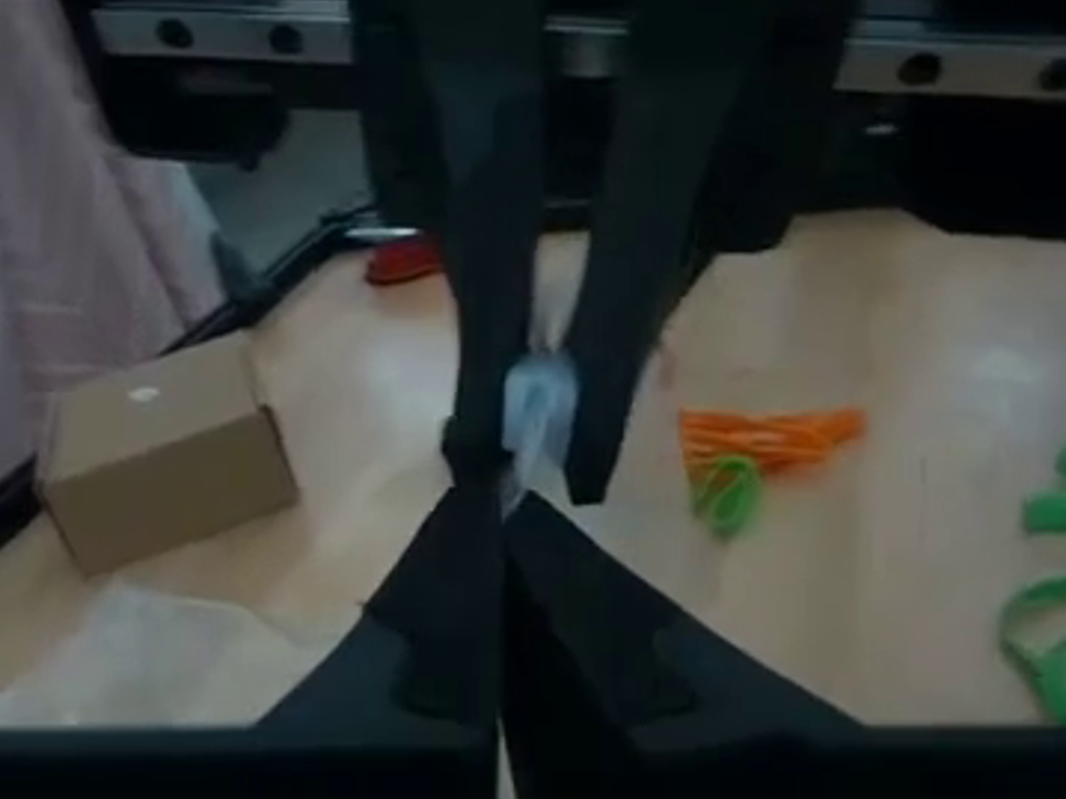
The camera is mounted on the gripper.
i need the depth for the small cardboard box
Measure in mm.
The small cardboard box sits about 416 mm away.
Judging by the image, how wide do you think the small cardboard box is? Measure in mm.
The small cardboard box: about 102 mm.
